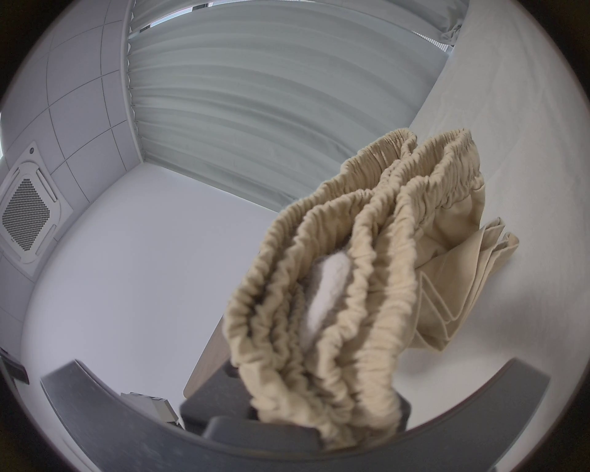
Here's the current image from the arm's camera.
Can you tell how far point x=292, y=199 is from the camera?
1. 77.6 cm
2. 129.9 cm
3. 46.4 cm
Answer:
2
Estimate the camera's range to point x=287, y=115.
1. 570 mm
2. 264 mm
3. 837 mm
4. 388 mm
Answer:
3
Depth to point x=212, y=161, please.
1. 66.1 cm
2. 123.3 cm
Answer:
2
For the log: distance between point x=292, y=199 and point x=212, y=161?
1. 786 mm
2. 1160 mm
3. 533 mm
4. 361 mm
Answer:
1
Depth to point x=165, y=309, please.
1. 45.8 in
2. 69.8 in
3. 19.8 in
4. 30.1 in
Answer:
4
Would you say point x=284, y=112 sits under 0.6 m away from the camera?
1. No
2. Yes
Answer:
1
